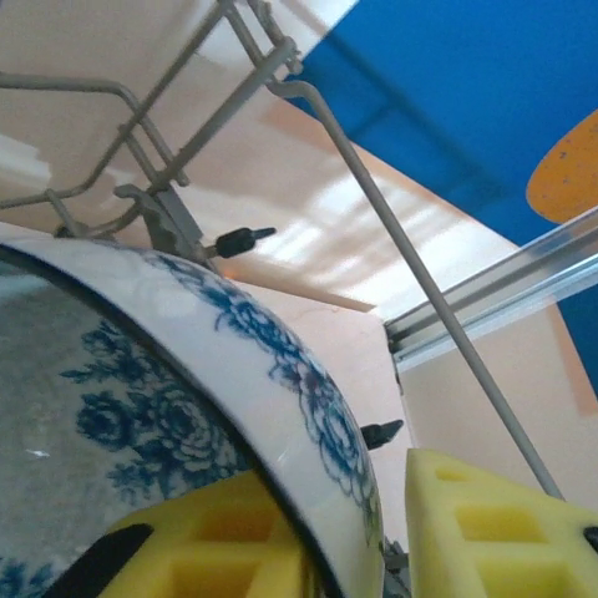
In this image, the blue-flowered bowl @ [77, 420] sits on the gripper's left.
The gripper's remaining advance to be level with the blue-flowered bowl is 2 centimetres.
